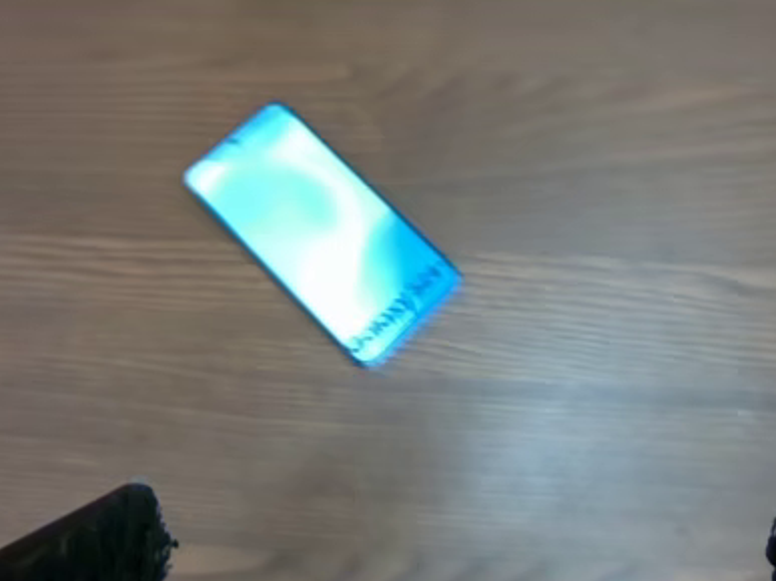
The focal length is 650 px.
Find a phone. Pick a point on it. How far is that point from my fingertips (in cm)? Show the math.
Where the fingertips would meet: pixel (476, 522), depth: about 9.5 cm
Phone: pixel (341, 249), depth: about 36.3 cm
Forward = object depth - fingertip depth = 36.3 - 9.5 = 26.8 cm
Right of the fingertips: about -7.8 cm
Down from the fingertips: about -5.7 cm
Total distance = sqrt(forward^2 + right^2 + down^2) = sqrt(26.8^2 + (-7.8)^2 + (-5.7)^2) = 28.5 cm
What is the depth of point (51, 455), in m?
0.336
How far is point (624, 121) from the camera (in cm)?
40.2
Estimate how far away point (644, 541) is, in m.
0.336
